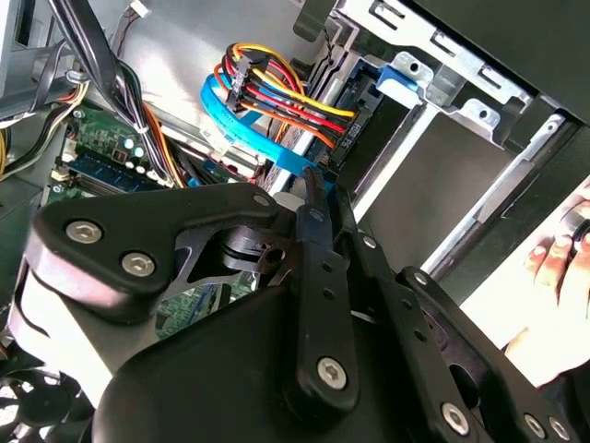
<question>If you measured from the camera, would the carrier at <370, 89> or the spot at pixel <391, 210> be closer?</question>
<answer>the carrier at <370, 89></answer>
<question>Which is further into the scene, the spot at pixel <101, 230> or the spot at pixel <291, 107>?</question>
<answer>the spot at pixel <291, 107></answer>
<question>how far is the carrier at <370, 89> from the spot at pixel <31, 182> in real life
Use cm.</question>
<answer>31.4 cm</answer>
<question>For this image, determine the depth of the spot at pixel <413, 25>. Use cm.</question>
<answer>12.2 cm</answer>
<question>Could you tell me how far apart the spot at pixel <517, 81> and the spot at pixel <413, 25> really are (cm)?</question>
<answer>4.5 cm</answer>
